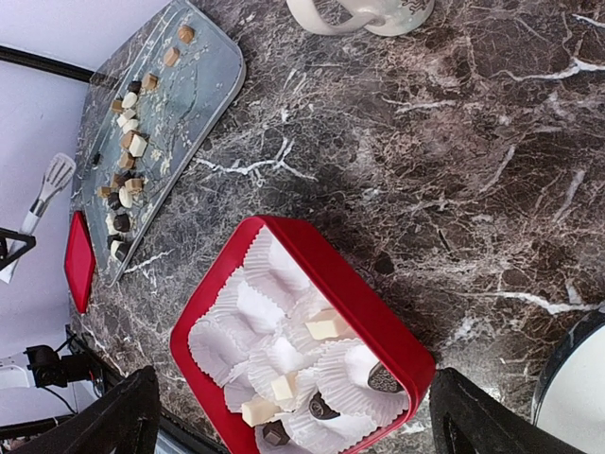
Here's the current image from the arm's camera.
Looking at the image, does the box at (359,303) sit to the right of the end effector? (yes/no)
yes

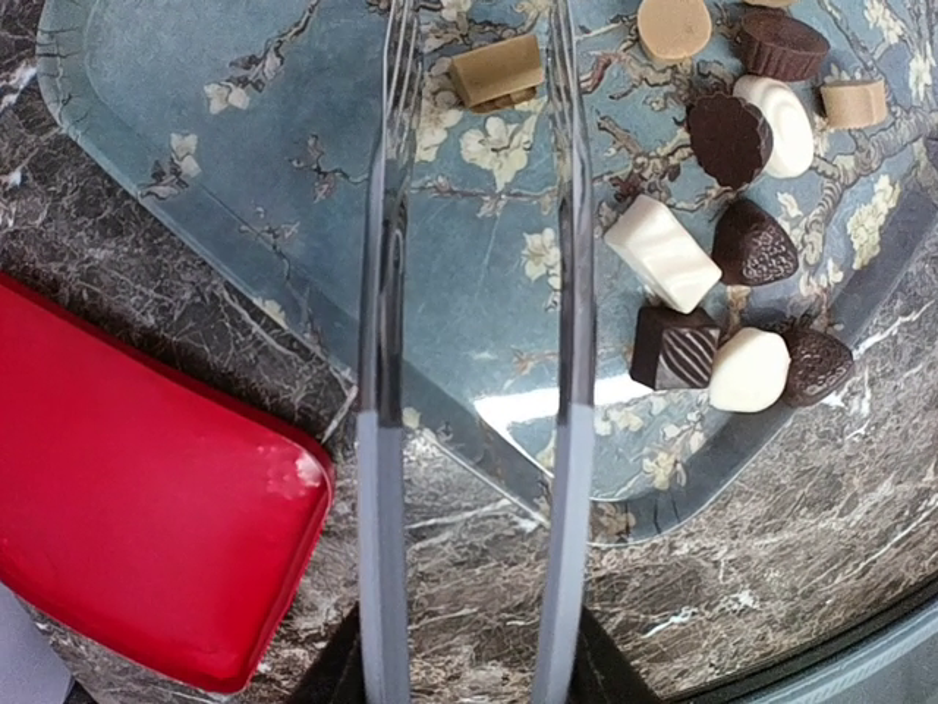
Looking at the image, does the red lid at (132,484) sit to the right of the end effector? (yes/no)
no

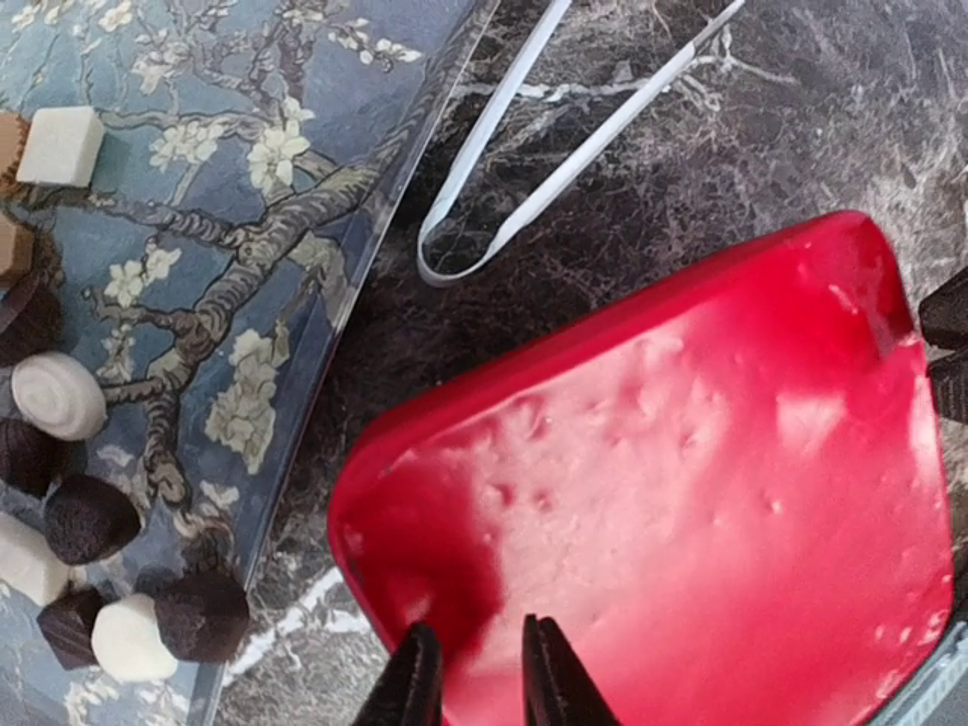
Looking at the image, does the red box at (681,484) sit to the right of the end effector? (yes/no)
yes

